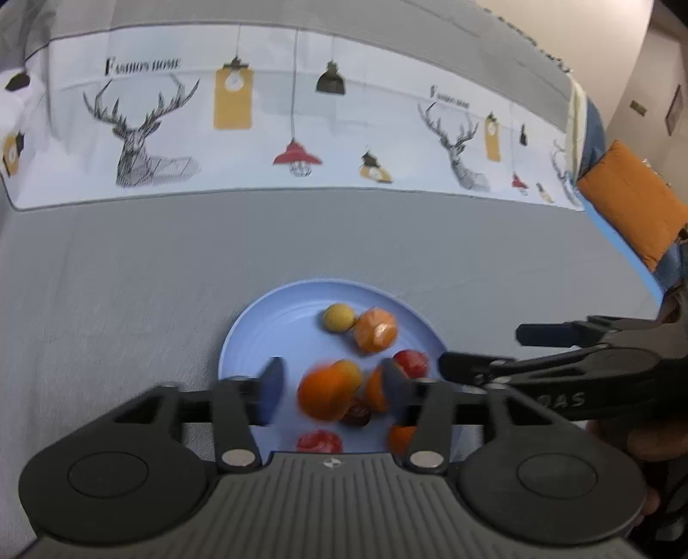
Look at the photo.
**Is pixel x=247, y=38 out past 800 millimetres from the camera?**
No

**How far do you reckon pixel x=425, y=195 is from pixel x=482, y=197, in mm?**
185

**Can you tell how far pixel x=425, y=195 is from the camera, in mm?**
528

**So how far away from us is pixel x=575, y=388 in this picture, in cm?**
9.9

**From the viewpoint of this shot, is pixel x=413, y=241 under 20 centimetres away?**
No

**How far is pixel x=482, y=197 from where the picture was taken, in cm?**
61.8

